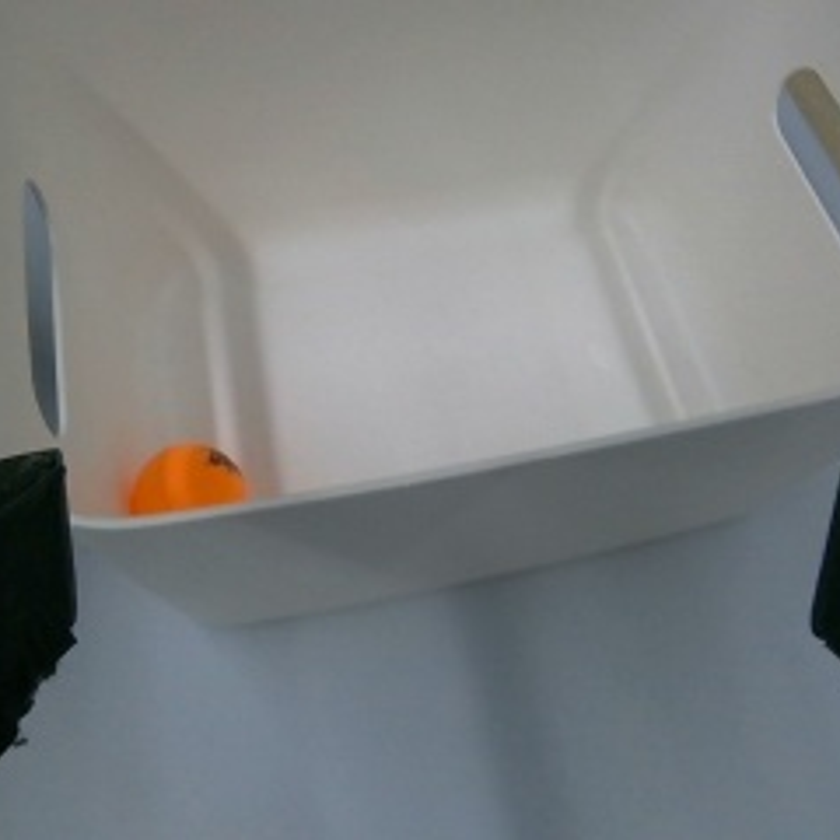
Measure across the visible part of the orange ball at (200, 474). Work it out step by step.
Real size: about 3.4 cm
Edges: (134, 484), (238, 469)
Size in pixels = sqrt((238 - 134)^2 + (484 - 469)^2) = 105 px
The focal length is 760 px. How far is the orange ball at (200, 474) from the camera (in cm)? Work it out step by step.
Distance from the camera = focal length * real size / size in pixels = 760 * 3.4 / 105 = 24.6 cm
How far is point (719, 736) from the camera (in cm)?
27.2
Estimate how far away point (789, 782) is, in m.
0.267
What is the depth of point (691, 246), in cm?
32.2
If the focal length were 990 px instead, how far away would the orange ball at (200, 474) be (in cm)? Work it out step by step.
Distance from the camera = focal length * real size / size in pixels = 990 * 3.4 / 105 = 32.1 cm
